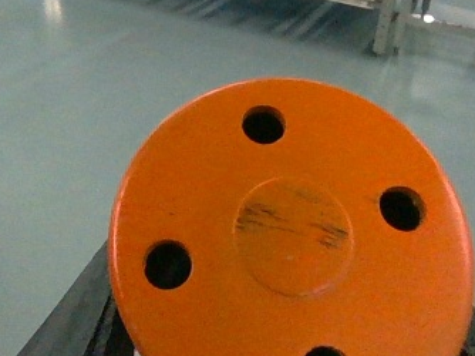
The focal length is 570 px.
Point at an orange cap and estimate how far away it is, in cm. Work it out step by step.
Location: (295, 252)
Endpoints: (111, 261), (472, 261)
Apparent size = 472 - 111 = 361 px
Physical size: about 4.2 cm
Depth = focal length * physical size / apparent size = 570 * 4.2 / 361 = 6.6 cm
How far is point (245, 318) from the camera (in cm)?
6.6
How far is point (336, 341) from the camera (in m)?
0.064
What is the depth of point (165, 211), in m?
0.069
